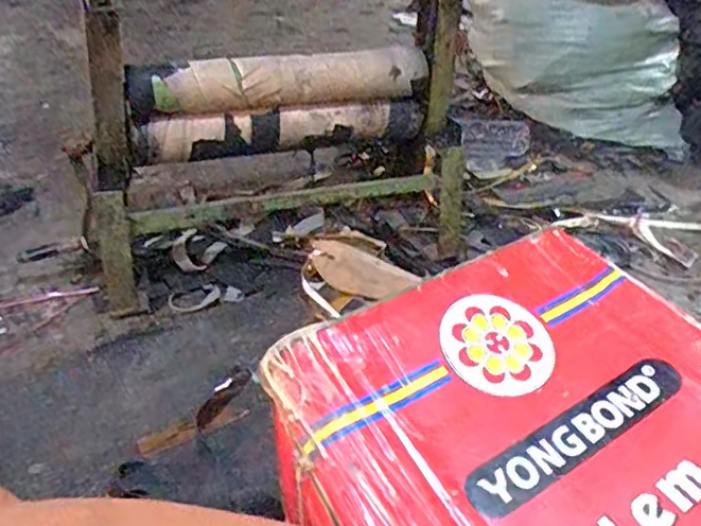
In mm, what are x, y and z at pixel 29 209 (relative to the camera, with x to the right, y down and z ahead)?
(-559, -93, 1136)

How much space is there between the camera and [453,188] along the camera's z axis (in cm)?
126.7

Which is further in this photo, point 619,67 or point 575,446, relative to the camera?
point 619,67

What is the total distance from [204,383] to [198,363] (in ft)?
0.130

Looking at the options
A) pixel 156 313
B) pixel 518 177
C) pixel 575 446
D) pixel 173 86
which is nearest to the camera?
pixel 575 446

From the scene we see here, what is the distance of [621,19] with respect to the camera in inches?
65.19

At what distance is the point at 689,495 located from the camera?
30.5cm

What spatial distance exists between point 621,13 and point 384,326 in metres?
1.610

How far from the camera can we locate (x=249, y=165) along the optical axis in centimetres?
116.9

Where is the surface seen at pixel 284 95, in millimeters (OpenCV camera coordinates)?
(-104, -264, 1020)

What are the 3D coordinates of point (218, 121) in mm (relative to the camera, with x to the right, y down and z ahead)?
(-204, -220, 1007)

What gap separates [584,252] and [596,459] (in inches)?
5.82

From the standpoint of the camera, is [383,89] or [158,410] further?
[383,89]

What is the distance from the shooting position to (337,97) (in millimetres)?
1070

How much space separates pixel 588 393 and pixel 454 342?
78 millimetres

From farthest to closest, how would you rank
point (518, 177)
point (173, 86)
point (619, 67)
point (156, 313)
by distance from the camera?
1. point (619, 67)
2. point (518, 177)
3. point (156, 313)
4. point (173, 86)

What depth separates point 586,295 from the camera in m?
0.399

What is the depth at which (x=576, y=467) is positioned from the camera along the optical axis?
320 mm

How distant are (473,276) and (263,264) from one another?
2.737ft

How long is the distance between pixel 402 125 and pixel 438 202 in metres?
0.189

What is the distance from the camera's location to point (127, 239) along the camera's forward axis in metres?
1.058

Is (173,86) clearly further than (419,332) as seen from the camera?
Yes

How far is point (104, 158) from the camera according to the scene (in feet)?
3.662
